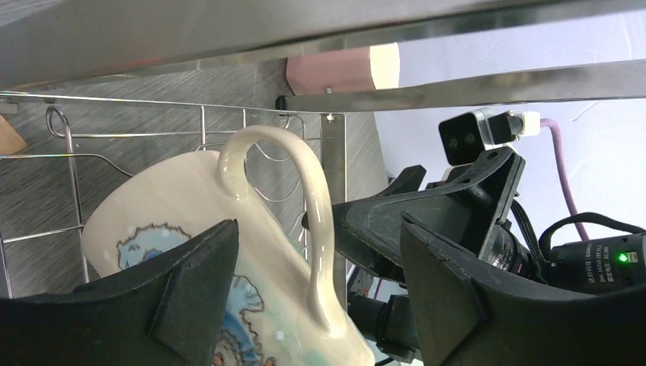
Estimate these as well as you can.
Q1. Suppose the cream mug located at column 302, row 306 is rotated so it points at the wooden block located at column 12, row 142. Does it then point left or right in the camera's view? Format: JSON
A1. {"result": "left"}

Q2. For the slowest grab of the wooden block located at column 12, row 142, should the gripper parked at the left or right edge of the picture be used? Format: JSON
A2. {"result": "right"}

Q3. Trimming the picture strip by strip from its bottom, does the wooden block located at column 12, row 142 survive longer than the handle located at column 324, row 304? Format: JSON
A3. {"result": "yes"}

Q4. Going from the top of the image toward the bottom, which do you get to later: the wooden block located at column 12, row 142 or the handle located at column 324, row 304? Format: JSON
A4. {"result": "the handle"}

